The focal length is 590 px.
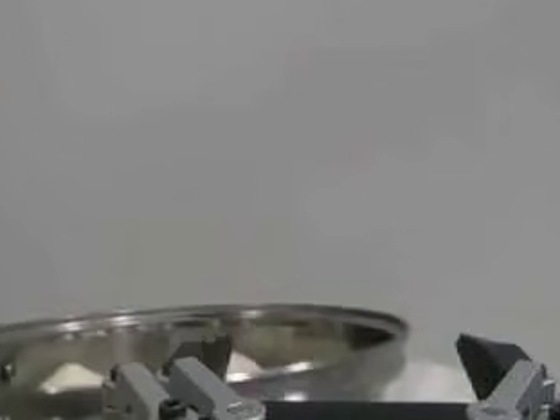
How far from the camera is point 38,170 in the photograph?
84.1 cm

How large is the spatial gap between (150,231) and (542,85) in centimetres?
49.1

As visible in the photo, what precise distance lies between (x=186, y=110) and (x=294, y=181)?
171mm

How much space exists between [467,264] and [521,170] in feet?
0.357

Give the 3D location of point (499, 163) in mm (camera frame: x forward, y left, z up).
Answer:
(584, -223, 47)

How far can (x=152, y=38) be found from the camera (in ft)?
2.480

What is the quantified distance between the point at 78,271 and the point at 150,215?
136 mm

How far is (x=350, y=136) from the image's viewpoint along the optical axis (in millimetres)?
652

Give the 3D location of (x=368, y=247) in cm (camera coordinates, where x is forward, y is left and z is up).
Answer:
(63.9, -9.7, -4.1)

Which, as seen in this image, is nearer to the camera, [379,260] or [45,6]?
[379,260]

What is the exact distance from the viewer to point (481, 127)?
0.592 m

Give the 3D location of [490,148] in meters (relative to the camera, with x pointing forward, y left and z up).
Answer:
(0.588, -0.215, 0.062)

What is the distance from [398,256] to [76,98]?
48.4 centimetres

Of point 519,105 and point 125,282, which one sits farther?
point 125,282

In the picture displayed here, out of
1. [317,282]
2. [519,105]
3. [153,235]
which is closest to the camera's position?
[519,105]

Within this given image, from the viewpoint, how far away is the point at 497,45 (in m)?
0.586

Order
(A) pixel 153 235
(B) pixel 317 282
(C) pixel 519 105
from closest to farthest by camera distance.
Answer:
(C) pixel 519 105 < (B) pixel 317 282 < (A) pixel 153 235

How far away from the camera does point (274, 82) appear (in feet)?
2.264

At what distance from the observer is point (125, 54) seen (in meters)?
0.774

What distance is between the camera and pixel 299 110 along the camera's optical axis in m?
0.678

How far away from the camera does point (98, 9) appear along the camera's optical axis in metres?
0.790

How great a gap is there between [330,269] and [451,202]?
0.499 ft

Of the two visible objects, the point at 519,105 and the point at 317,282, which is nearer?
the point at 519,105
